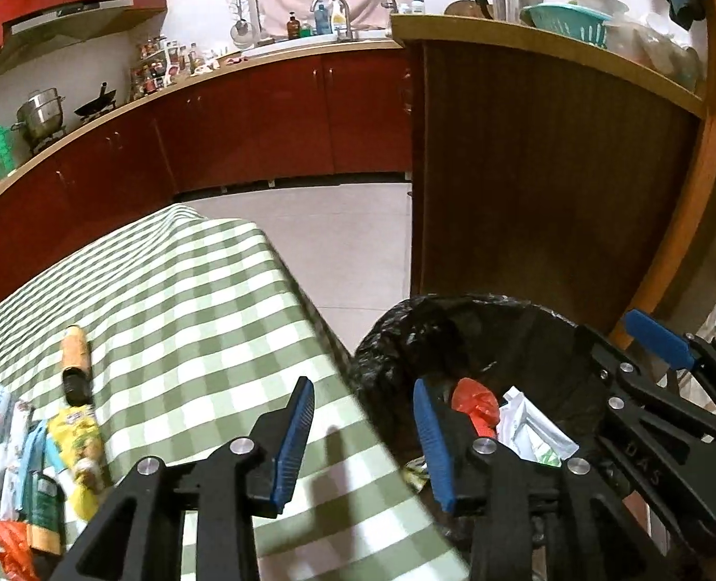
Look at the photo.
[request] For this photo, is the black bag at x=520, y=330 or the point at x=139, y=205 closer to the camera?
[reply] The black bag at x=520, y=330.
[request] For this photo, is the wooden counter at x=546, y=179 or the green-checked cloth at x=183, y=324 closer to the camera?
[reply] The green-checked cloth.
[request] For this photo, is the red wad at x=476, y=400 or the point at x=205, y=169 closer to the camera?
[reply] The red wad at x=476, y=400.
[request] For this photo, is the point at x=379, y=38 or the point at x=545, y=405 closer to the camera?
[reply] The point at x=545, y=405.
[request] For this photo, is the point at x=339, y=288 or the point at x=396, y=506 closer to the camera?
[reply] The point at x=396, y=506.
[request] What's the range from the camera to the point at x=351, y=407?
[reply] Around 140 millimetres.
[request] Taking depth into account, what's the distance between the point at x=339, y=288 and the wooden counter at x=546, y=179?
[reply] Around 779 millimetres.
